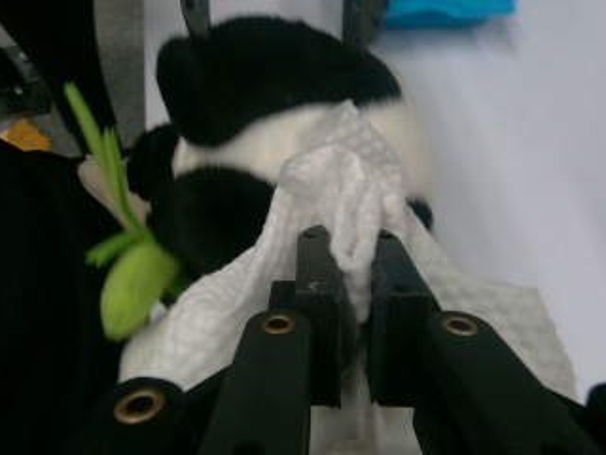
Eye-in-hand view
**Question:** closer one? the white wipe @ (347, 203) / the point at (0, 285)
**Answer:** The white wipe @ (347, 203).

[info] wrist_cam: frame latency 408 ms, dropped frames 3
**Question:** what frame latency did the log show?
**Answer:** the log showed a frame latency of 408 ms.

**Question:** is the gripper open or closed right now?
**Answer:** closed on the cloth

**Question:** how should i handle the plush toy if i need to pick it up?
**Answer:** grip it gently around the body and don't tug on the green piece.

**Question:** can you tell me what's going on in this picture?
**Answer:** a black gripper is pinching a white textured cloth over a black and white plush toy that looks like a panda. there's a bright green leafy-looking piece on the left side of the toy, and it's all resting on a white surface. something bright blue is partly visible at the top.

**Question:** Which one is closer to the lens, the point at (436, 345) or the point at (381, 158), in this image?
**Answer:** The point at (436, 345).

